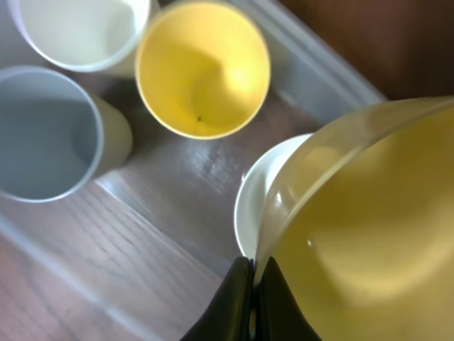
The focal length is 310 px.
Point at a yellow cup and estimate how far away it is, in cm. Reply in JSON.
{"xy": [202, 55], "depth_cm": 23.2}
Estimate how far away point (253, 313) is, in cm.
7.8
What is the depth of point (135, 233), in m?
0.267
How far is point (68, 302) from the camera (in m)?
0.271
